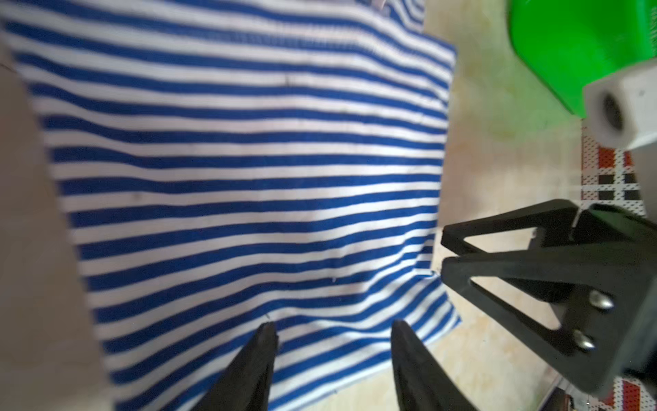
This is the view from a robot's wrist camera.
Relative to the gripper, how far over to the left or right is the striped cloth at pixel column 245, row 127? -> 3.5 centimetres to the left.
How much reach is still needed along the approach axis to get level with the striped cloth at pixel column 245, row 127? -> 3.9 centimetres.
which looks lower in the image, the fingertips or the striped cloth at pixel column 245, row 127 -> The fingertips.
